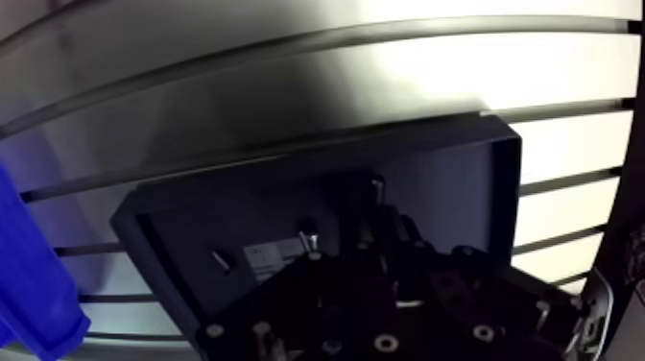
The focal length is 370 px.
From the camera's point of view, is the spot at (109, 67) or the spot at (263, 256) farther away? Tell me briefly.
=> The spot at (263, 256), by depth.
What is the distance between the camera and the spot at (131, 130)? Tell me briefly.
=> Approximately 18.1 centimetres.
Tell me the distance from the camera to the spot at (521, 236). Answer in a sentence.
=> It's about 21.6 centimetres away.
Give me the range from the camera to the spot at (530, 277). Tell me briefly.
=> Maybe 11.0 centimetres.
please estimate depth for the spot at (608, 296)
Answer in a sentence.
=> The camera is 24.2 centimetres from the spot at (608, 296).
How far does the spot at (588, 102) lie from the point of view of this shot? Tell me briefly.
=> Somewhere near 17.3 centimetres.
